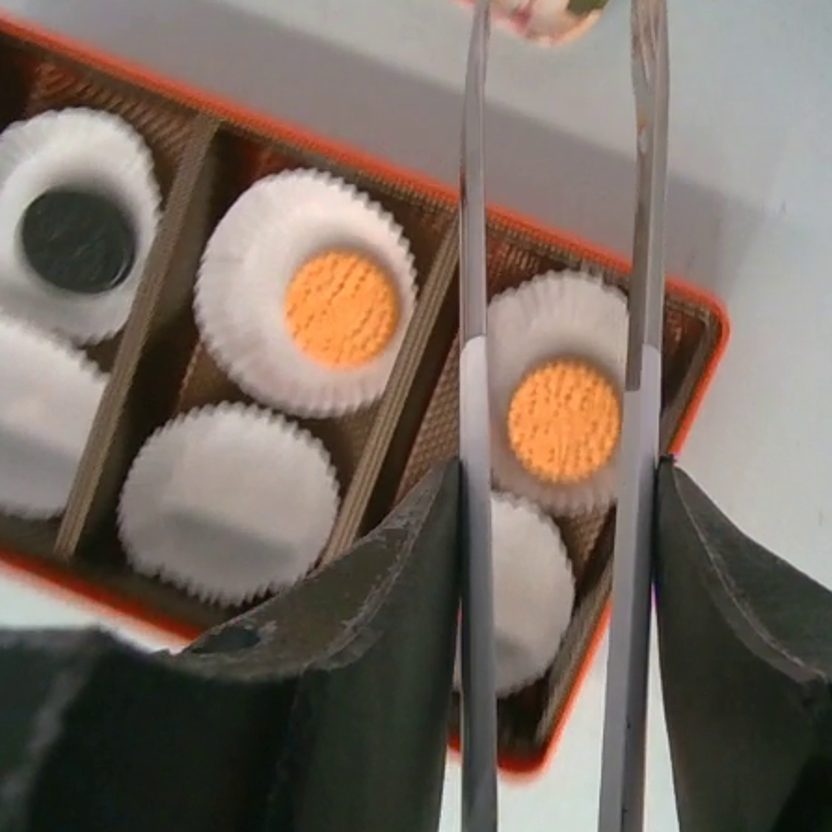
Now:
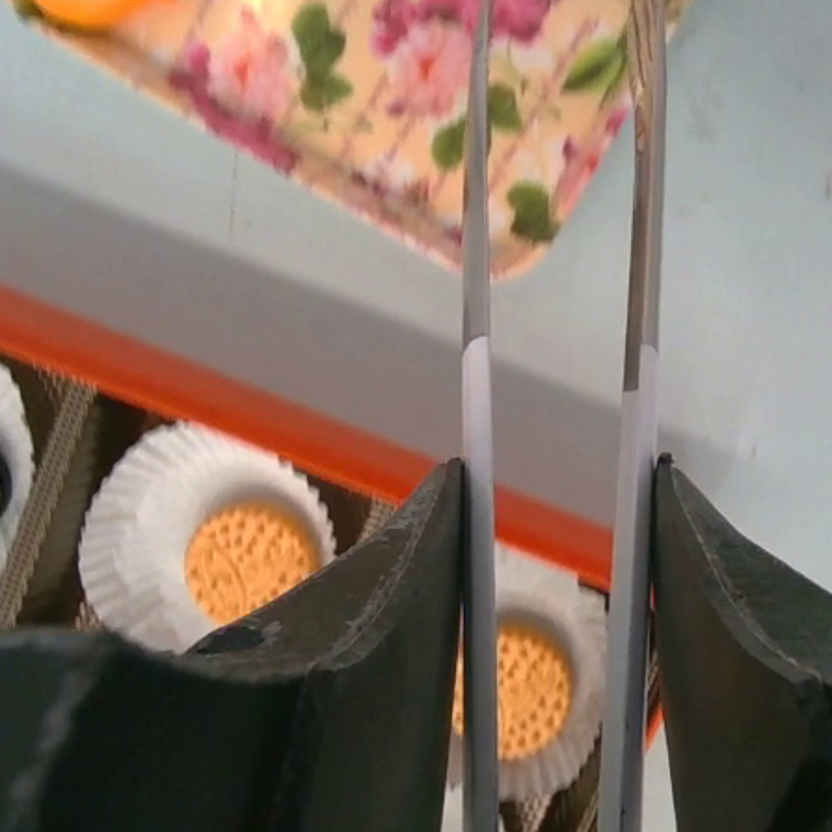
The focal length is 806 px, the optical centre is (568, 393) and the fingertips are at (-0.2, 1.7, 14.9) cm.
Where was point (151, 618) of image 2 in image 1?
[255, 356]
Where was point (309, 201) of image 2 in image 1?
out of view
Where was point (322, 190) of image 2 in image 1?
out of view
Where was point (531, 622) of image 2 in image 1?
[584, 355]
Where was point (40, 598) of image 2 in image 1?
[165, 317]
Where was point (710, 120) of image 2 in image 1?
out of view
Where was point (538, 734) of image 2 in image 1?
[589, 457]
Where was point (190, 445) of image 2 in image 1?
[290, 201]
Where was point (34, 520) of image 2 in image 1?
[157, 264]
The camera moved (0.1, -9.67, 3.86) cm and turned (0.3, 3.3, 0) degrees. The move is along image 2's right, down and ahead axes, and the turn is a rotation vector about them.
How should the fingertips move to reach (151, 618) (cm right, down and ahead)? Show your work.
Match in image 1: (255, 356)
Lens distortion: small
Corrected for the turn = (255, 356) rotated by (-0.3, -3.3, 0) degrees = (200, 359)
Shift in y = 359 - 618 = -259 px
Pixels from centre = 359 - 393 = -34 px
Depth = (focal length * move down - pixels from centre * move ahead) / shift = (806 * (-9.67) - (-34) * 3.86) / (-259) = (-7794.02 - (-131.24)) / (-259) = -7662.78 / (-259) = 29.6 cm
Right of the camera: about -15.5 cm
Down from the camera: about 8.4 cm
Offset = (right, down, depth) - fingertips = (-15.5, 8.4, 29.6) - (-0.2, 1.7, 14.9) = (-15.3, 6.7, 14.7) cm
Would closing now pinch that exact spot? no
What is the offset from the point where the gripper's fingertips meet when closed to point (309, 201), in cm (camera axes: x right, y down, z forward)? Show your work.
Match in image 1: out of view, so can't triangulate
Depth: about 29.1 cm
Right of the camera = (x - centre x) * depth / focal length = (309 - 568) * 29.1 / 806 = -9.4 cm
Down from the camera = (y - centre y) * depth / focal length = (201 - 393) * 29.1 / 806 = -6.9 cm
Offset = (right, down, depth) - fingertips = (-9.4, -6.9, 29.1) - (-0.2, 1.7, 14.9) = (-9.2, -8.6, 14.2) cm
Would closing now pinch that exact spot? no
